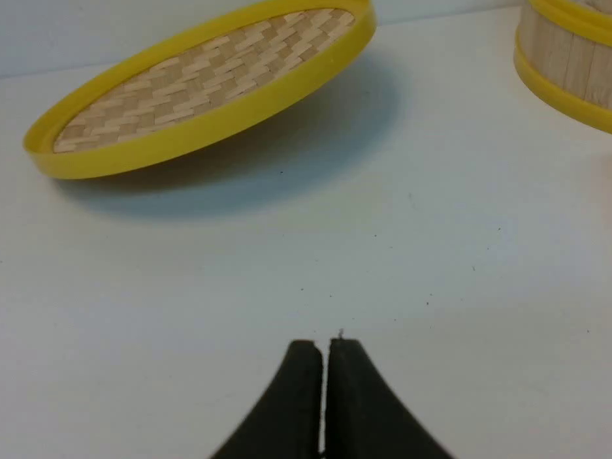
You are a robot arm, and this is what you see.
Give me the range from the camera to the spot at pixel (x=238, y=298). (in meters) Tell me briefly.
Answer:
0.32 m, roughly.
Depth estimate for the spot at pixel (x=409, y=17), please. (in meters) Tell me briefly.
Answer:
It's about 0.56 m away.
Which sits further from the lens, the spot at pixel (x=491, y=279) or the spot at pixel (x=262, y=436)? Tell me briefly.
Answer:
The spot at pixel (x=491, y=279) is the farther one.
